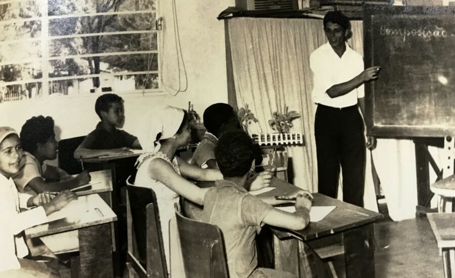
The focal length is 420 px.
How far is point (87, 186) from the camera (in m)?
2.592
